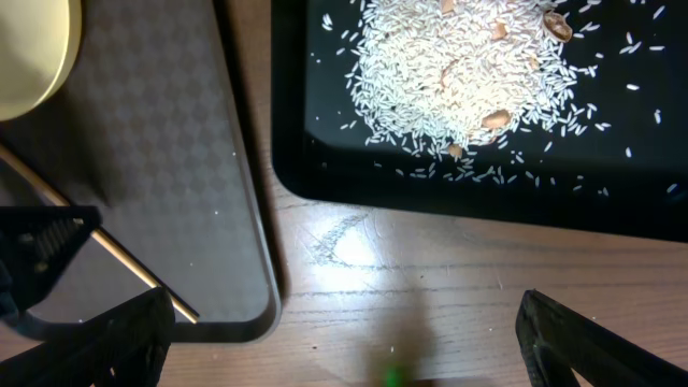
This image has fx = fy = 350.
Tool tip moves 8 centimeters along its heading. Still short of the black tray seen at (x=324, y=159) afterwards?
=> yes
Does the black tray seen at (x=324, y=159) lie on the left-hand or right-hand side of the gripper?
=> Left!
